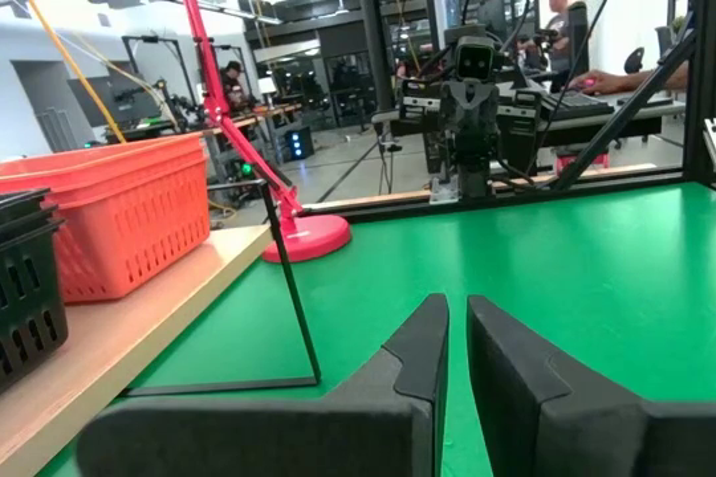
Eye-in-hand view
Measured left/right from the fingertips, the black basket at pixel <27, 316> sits 16.2 cm left.
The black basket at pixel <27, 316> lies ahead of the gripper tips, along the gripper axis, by 4.9 cm.
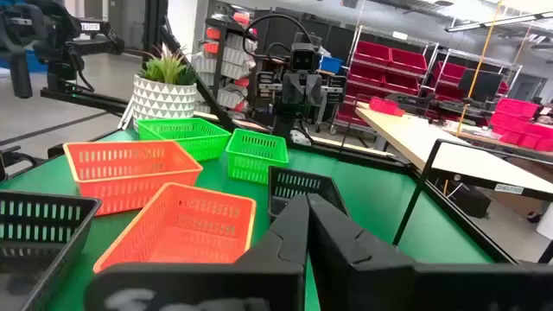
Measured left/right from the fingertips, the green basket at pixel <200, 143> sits 15.6 cm left.
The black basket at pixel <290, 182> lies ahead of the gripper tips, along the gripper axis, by 33.1 cm.
